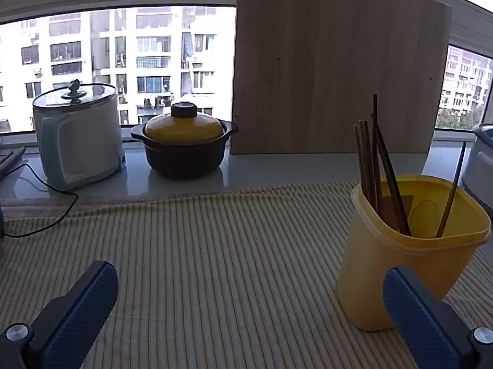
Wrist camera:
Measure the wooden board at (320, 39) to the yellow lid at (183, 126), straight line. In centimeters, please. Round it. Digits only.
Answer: 33
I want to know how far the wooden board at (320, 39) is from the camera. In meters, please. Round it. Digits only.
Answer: 0.61
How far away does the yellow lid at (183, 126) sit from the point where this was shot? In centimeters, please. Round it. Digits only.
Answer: 55
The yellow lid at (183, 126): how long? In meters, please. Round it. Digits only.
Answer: 0.14
